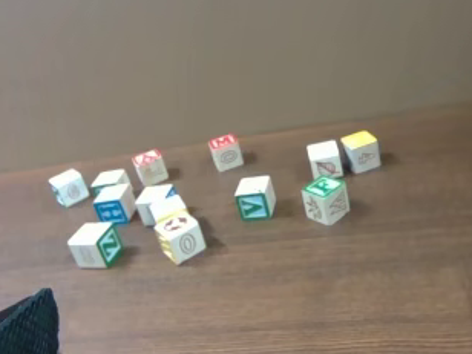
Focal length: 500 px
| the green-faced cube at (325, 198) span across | 41 mm. |
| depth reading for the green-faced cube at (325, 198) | 429 mm. |
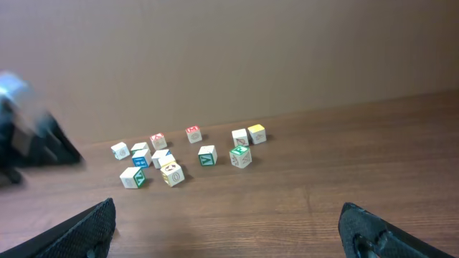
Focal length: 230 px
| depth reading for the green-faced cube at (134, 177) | 437 mm. |
